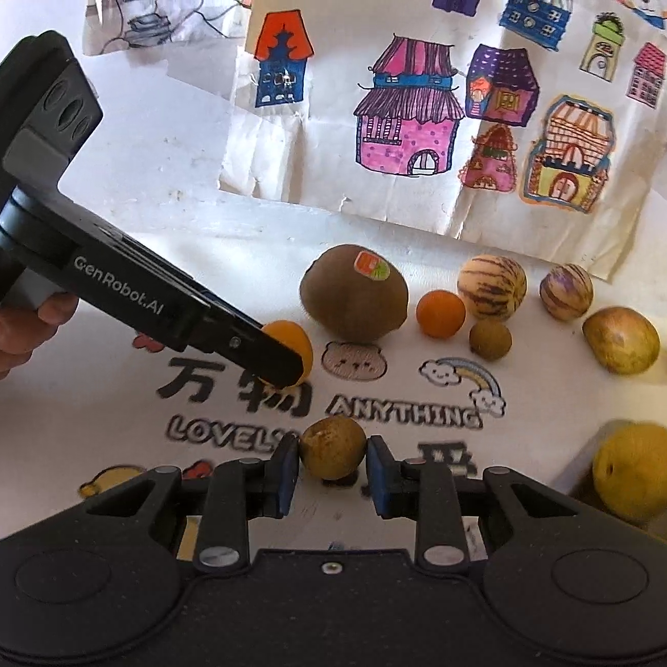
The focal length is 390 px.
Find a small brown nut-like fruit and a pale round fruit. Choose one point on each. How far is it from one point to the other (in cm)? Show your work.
Small brown nut-like fruit: pixel (332, 445), depth: about 13.8 cm
Pale round fruit: pixel (640, 466), depth: about 13.5 cm
Gap across the image: about 15.0 cm
Depth gap = 13.8 - 13.5 = 0.3 cm
Total distance = sqrt(gap across the image^2 + depth gap^2) = sqrt(15.0^2 + 0.3^2) = 15.0 cm
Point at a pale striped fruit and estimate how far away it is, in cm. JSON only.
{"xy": [491, 283], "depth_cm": 24.4}
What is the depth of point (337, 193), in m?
0.28
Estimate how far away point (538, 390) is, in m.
0.23
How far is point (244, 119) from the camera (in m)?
0.25
